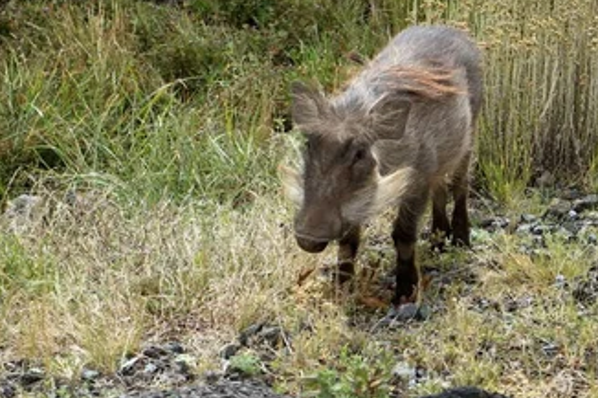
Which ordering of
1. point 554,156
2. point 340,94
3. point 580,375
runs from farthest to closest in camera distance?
point 554,156 → point 340,94 → point 580,375

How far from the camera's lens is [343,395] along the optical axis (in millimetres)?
5307

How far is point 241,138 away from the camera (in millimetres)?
8119

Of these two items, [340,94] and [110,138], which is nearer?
[340,94]

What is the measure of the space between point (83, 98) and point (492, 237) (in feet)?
8.04

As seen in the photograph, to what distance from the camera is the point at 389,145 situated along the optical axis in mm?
6243

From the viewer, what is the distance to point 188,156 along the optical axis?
7.96 metres

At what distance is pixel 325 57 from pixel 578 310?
339 centimetres

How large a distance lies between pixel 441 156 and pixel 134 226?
1.27m

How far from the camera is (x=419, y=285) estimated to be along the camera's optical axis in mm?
6442

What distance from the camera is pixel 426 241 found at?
7.07 metres

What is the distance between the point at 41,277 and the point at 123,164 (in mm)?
1485

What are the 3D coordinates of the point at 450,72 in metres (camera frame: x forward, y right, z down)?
(6.72, 0.57, -0.48)

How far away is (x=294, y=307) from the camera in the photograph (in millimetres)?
6103

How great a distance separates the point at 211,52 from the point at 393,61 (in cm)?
247

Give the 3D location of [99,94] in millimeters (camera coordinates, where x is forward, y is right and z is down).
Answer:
(8524, -947, -497)

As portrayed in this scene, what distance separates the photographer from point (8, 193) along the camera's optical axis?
26.0ft

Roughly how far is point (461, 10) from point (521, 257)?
2089 mm

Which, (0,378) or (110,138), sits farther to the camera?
(110,138)

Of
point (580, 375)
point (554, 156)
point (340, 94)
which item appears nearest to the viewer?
point (580, 375)

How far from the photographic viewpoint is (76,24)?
9137 mm

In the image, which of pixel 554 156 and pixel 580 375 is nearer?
pixel 580 375

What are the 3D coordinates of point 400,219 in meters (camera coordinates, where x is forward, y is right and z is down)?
(6.41, 0.36, 0.07)
